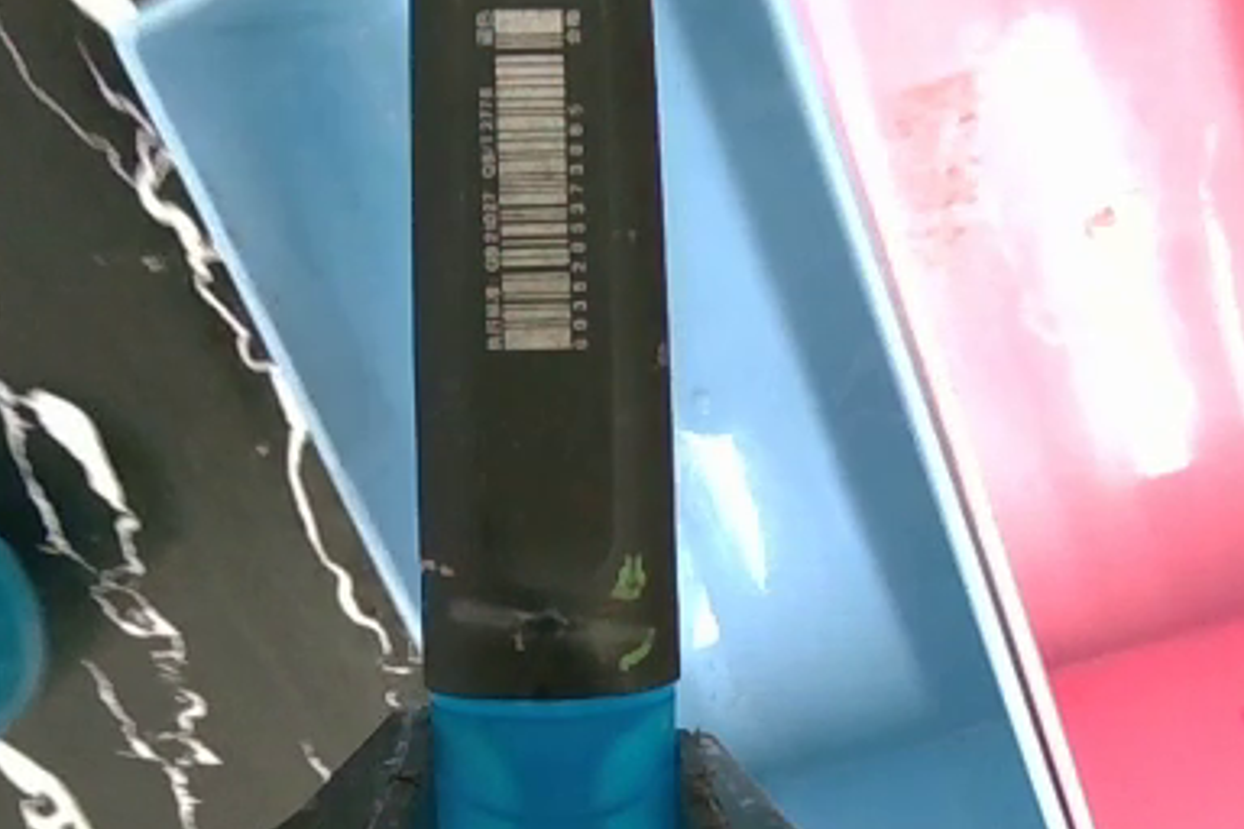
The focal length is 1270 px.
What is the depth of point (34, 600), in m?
0.258
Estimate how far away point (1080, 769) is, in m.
0.209
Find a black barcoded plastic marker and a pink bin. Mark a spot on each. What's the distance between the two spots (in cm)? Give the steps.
Black barcoded plastic marker: pixel (536, 166), depth ≈ 12.3 cm
Pink bin: pixel (1213, 76), depth ≈ 19.4 cm
Offset across the image ≈ 10.9 cm
Depth offset = 19.4 - 12.3 = 7.1 cm
Straight-line distance = √(offset across the image² + depth offset²) = √(10.9² + 7.1²) = 13.0 cm
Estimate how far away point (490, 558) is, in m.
0.127
